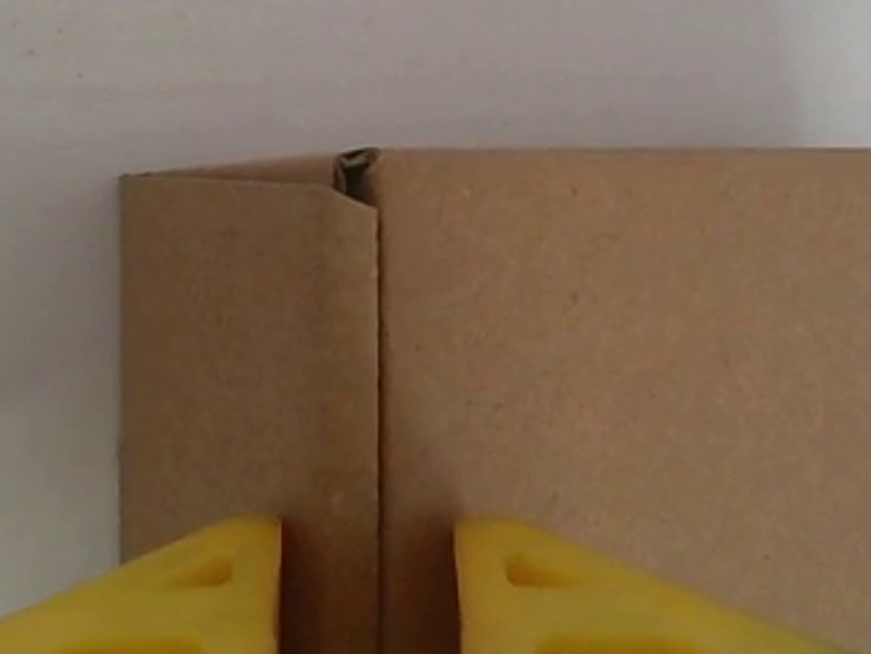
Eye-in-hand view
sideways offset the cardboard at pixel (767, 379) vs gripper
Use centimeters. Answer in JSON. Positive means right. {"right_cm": 4.3}
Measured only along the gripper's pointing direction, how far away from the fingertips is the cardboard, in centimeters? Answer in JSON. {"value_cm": 2.9}
